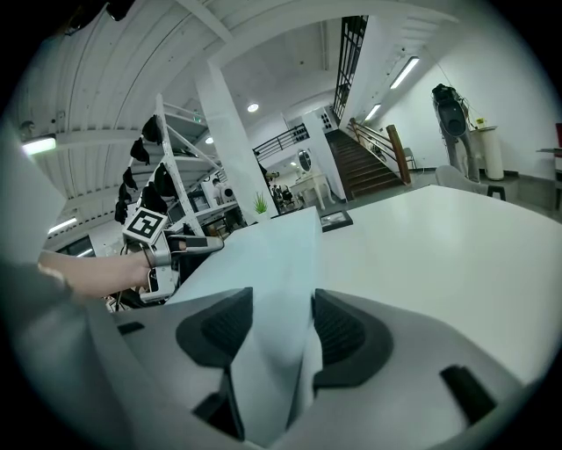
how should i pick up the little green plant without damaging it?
grip it gently low down at its base rather than by the leaves.
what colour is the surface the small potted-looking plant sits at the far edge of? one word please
white
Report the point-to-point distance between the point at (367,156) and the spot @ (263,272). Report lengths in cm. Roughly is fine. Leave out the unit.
438
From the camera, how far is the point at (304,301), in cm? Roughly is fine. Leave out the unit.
10
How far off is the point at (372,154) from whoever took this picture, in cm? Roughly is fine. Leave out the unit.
305
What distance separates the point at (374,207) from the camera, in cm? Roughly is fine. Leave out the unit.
41
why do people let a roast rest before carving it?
resting lets the juices settle back into the meat so it stays moist when you cut it.
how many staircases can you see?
there's one staircase, towards the back of the room.
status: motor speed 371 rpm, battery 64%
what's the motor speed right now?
the motor speed is 371 rpm.
